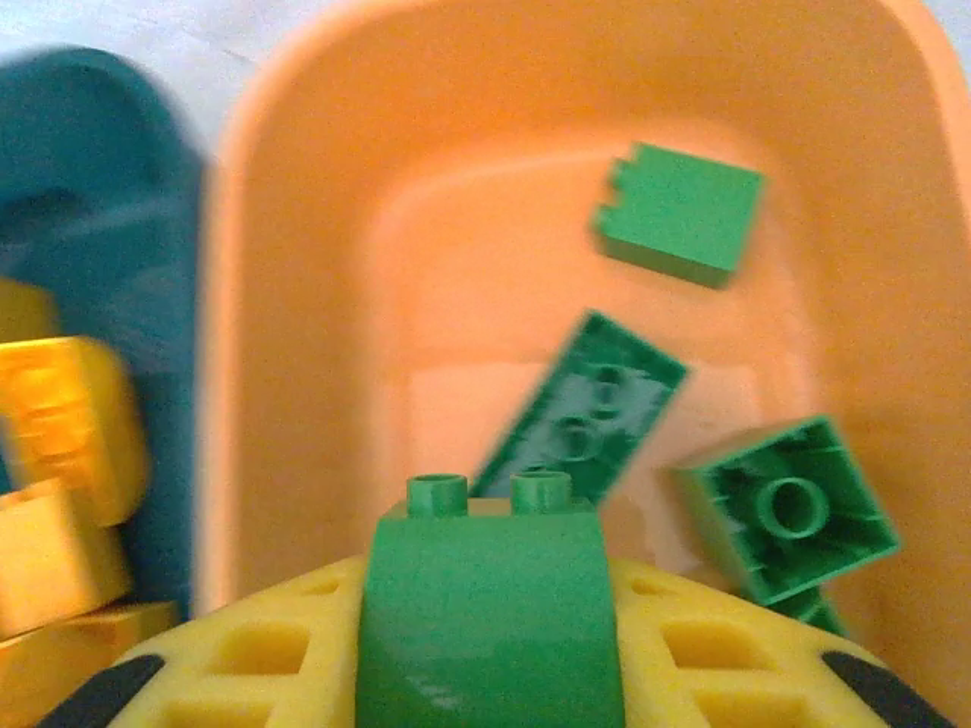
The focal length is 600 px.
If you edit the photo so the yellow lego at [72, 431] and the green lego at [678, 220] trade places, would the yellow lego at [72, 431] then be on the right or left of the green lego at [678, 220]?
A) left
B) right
B
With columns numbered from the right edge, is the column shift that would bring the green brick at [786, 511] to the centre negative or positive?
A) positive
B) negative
A
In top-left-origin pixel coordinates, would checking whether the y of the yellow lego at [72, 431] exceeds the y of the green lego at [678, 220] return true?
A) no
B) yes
B
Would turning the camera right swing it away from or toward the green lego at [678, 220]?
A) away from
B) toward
B
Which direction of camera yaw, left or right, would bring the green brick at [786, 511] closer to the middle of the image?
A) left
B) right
B
